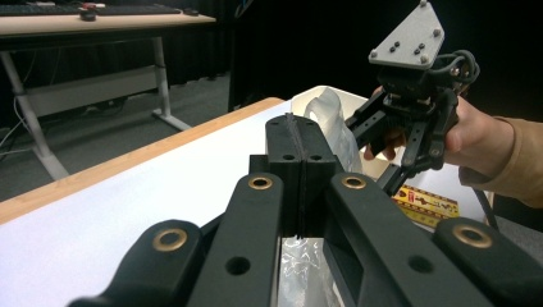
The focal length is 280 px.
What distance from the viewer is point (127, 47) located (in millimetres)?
2021

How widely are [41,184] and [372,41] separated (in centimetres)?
165.4

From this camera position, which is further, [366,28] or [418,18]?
[366,28]

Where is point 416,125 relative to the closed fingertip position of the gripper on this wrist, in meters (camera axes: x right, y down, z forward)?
(0.127, -0.020, 0.142)

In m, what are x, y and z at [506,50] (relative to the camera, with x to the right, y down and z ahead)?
(0.637, -0.280, 0.748)

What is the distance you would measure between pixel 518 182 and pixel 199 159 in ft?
1.542

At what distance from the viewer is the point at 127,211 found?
0.393 meters

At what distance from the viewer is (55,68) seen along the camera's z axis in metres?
1.720

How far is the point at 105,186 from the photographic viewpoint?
432 mm

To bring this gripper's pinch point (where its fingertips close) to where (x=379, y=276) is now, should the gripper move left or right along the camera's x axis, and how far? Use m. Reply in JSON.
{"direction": "right", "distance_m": 0.016}

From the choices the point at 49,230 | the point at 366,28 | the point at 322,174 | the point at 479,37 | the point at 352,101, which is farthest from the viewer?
the point at 366,28

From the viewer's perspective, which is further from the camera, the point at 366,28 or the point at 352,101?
the point at 366,28

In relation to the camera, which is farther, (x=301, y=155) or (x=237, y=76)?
(x=237, y=76)

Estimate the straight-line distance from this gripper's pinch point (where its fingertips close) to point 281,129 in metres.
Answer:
0.007

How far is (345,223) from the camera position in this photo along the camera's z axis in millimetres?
70

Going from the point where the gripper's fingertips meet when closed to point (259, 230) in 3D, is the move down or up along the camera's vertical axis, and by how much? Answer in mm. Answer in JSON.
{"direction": "down", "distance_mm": 22}

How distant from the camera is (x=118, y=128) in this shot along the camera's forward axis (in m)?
1.874

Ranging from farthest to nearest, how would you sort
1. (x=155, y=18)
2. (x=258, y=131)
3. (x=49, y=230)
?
(x=155, y=18)
(x=258, y=131)
(x=49, y=230)

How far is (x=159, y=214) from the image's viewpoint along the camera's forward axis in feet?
1.293

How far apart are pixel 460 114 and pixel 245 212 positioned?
28.8 centimetres

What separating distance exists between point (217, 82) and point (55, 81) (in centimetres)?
138.8

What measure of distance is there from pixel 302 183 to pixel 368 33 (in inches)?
43.80

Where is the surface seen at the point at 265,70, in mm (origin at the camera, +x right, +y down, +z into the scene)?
(-33, -471, 1582)

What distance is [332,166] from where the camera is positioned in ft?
0.286

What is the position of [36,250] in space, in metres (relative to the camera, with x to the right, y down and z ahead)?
(-0.280, 0.115, 0.329)

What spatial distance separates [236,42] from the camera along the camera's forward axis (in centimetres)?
155.5

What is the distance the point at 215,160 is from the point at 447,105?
0.383m
